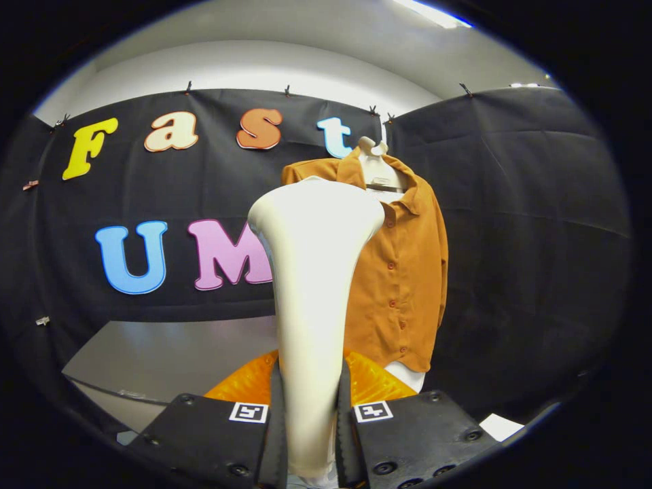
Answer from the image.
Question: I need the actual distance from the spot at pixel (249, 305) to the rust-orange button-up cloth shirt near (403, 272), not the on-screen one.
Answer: 69.1 centimetres

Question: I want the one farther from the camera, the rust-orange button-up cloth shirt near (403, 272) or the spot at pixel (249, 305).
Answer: the spot at pixel (249, 305)

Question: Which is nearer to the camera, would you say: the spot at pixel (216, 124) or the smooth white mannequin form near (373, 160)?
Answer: the smooth white mannequin form near (373, 160)

